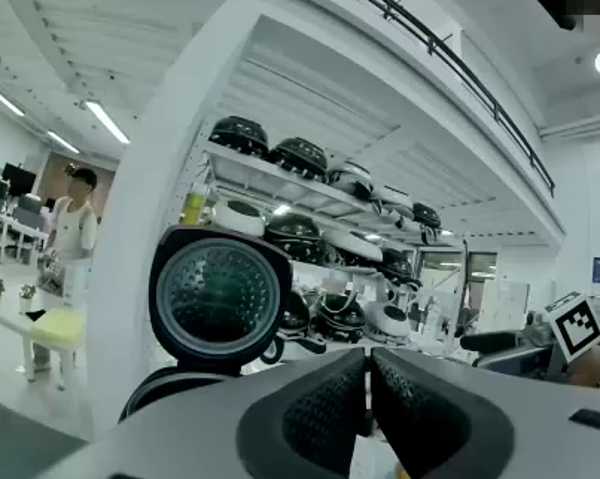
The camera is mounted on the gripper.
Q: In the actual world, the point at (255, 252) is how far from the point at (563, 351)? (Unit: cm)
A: 51.3 centimeters
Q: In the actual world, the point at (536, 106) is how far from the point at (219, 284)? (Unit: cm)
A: 564.7 centimeters
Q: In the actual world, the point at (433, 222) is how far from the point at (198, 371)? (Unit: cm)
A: 161.6 centimeters
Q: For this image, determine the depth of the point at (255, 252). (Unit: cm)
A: Around 44.8 centimeters.
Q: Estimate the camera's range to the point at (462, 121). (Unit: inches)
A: Looks like 55.9 inches.
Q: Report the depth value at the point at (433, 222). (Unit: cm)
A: Estimated at 144.7 centimeters.
